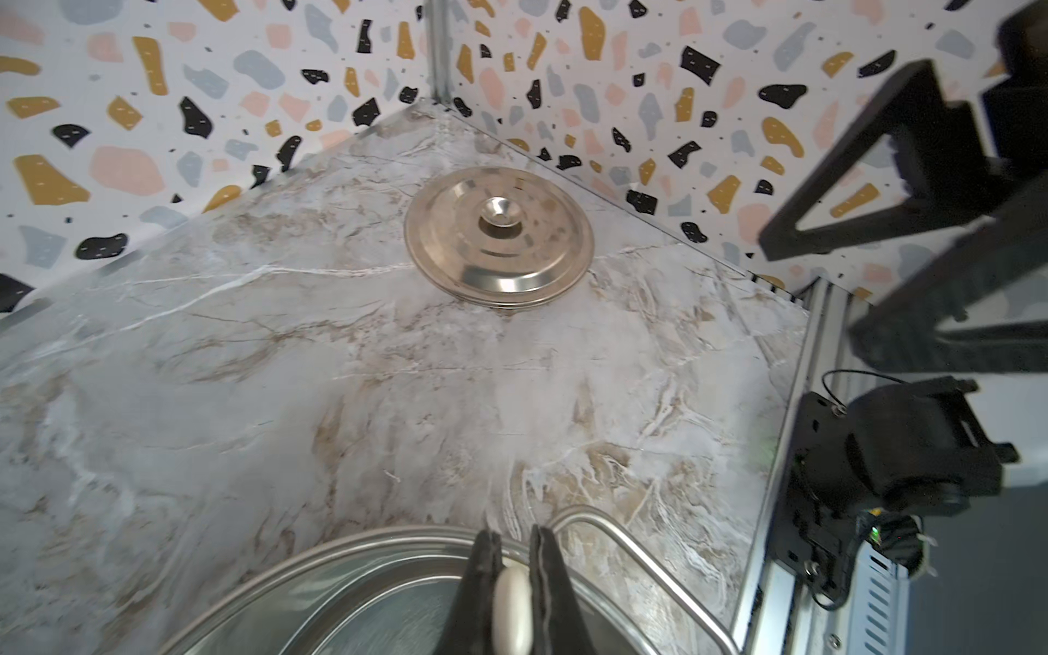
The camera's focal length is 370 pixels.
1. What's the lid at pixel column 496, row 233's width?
0.259 metres
